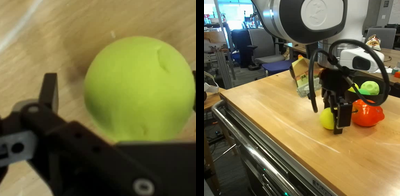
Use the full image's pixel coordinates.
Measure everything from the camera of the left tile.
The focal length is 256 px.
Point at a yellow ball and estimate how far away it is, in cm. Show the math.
Location: (139, 88)
Opposite edges: (83, 89), (195, 88)
Apparent size = sqrt((195 - 83)^2 + (89 - 88)^2) = 112 px
Actual size ≈ 5.9 cm
Distance = focal length * actual size / apparent size = 256 * 5.9 / 112 = 13.5 cm
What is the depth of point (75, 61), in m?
0.162
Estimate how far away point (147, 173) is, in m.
0.070
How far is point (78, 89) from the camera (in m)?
0.169
